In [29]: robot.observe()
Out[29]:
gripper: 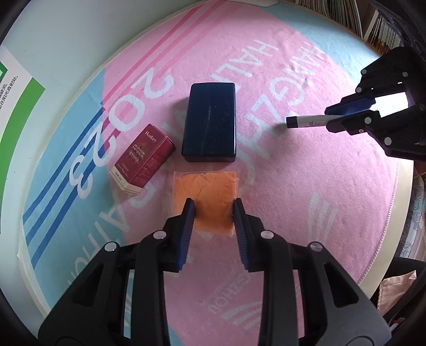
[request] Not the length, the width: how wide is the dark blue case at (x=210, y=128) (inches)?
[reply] 2.0 inches
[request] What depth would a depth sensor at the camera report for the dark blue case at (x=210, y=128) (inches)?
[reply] 6.0 inches
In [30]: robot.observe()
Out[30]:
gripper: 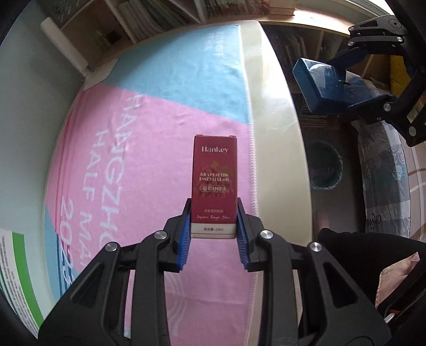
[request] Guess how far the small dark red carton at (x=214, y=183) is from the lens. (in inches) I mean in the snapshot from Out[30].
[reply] 3.9 inches
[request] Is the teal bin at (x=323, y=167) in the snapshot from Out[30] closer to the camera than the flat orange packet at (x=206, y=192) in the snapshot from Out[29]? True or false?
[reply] False
